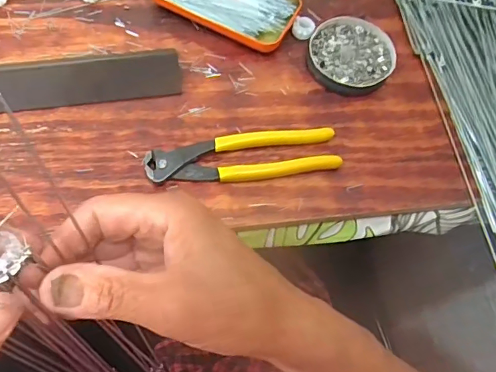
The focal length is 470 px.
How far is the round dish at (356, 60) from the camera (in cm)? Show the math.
Opposite edges: (306, 55), (396, 55)
True span parallel to the image plane ~ 8.7 cm
Span in the image = 396 - 306 = 90 px
Distance = focal length * true span / span in the image = 470 * 8.7 / 90 = 45.4 cm
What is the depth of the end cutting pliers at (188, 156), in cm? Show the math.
Opposite edges: (143, 160), (330, 139)
True span parallel to the image plane ~ 16.4 cm
Span in the image = sqrt((330 - 143)**2 + (160 - 139)**2) = 188 px
Distance = focal length * true span / span in the image = 470 * 16.4 / 188 = 41.0 cm
